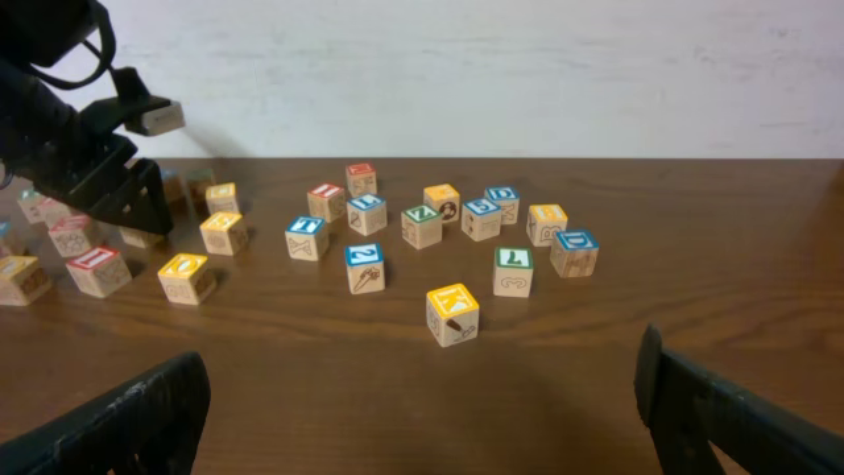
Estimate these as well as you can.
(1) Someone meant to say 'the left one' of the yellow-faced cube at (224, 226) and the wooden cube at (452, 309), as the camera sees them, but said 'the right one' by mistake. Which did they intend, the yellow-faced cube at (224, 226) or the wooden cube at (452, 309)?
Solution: The yellow-faced cube.
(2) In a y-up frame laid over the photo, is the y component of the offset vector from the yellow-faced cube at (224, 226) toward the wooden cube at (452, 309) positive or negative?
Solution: Negative.
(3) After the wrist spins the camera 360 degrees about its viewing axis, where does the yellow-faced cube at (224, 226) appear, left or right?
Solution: Left.
